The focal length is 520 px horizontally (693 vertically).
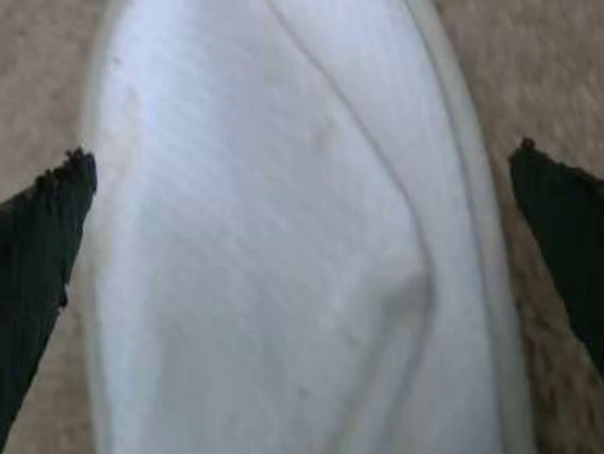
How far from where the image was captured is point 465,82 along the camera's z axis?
131 millimetres

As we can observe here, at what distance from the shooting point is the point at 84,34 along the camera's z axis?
6.45 inches

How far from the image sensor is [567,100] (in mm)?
123

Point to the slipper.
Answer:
(284, 215)

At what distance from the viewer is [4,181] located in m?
0.15

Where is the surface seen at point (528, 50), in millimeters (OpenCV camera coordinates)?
(56, -33, 128)

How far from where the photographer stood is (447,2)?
0.14 metres

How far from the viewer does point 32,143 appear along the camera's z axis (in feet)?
0.51

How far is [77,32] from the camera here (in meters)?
0.17

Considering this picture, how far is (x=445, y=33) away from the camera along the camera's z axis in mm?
136

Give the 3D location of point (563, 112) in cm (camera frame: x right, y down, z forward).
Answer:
(6.1, -2.0, 12.3)
